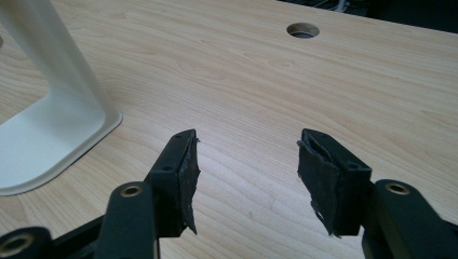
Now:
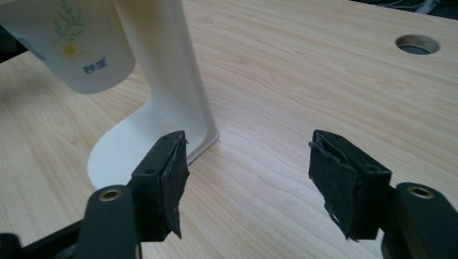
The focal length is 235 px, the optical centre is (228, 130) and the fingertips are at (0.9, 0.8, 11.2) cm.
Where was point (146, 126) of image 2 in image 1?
[44, 119]
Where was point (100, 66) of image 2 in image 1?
out of view
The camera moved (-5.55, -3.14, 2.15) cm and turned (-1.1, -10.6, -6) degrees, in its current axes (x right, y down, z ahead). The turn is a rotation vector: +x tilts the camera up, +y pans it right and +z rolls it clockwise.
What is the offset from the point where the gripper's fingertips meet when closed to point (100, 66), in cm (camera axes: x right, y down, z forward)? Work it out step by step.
Same point in image 1: out of view, so can't triangulate
Estimated depth ≈ 15.1 cm
Right of the camera = (x - centre x) · depth / focal length = (100 - 228) · 15.1 / 235 = -8.2 cm
Down from the camera = (y - centre y) · depth / focal length = (66 - 130) · 15.1 / 235 = -4.1 cm
From the fingertips = (right, down, depth) - fingertips = (-8.2, -4.1, 15.1) - (0.9, 0.8, 11.2) = (-9.1, -4.9, 3.9) cm
Is that point where the fingertips would close? no
